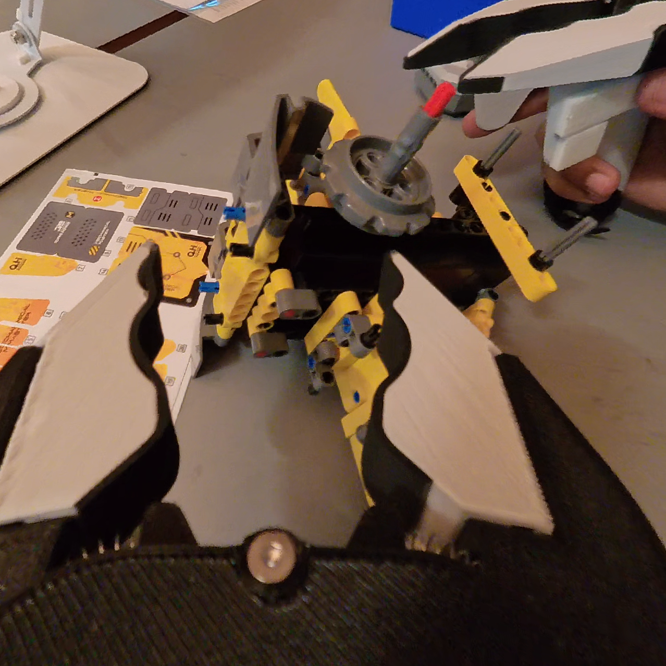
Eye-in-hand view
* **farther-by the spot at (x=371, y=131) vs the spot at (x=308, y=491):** 5.3in.
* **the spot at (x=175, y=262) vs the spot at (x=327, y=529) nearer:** The spot at (x=327, y=529).
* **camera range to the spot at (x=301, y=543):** 2.2in.
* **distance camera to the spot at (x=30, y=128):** 10.5in.
